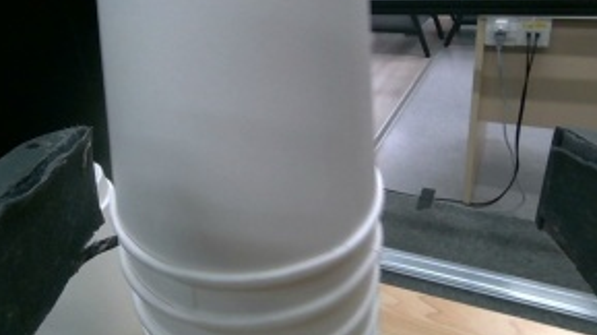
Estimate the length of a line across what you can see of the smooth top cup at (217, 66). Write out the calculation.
Actual size ≈ 6.7 cm
Edge pixels: (104, 74), (366, 57)
Apparent size = sqrt((366 - 104)^2 + (74 - 57)^2) = 263 px
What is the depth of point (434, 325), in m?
0.41
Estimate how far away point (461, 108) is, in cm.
236.6
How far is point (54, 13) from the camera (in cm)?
122.5
